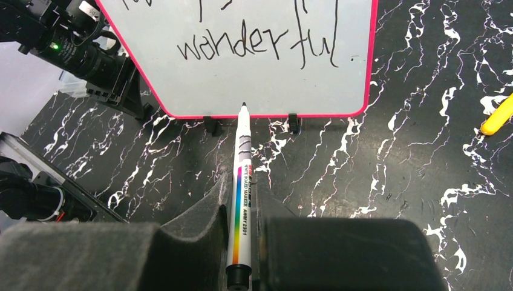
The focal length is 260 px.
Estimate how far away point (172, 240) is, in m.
0.037
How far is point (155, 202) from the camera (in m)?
0.455
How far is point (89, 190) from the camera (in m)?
0.507
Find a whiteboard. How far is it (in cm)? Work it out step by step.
Position in the image: (274, 54)
Edges: (132, 59), (371, 59)
Span in pixels = 371 - 132 = 239 px
True span ≈ 34.6 cm
Depth = focal length × true span / span in pixels = 260 × 34.6 / 239 = 37.6 cm
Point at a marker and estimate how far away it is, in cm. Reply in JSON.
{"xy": [236, 279], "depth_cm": 9.1}
